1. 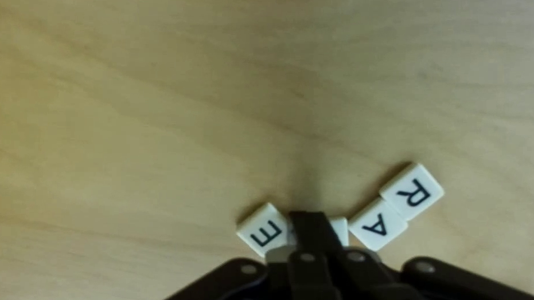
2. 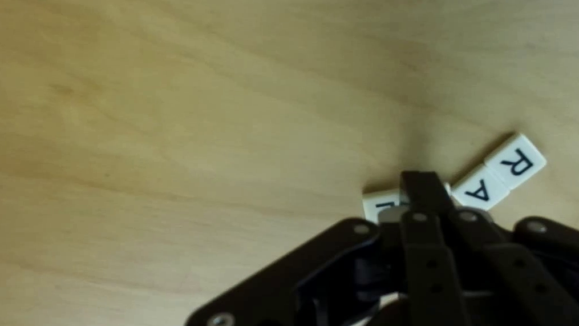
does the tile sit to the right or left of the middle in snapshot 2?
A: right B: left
A
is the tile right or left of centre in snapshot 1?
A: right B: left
A
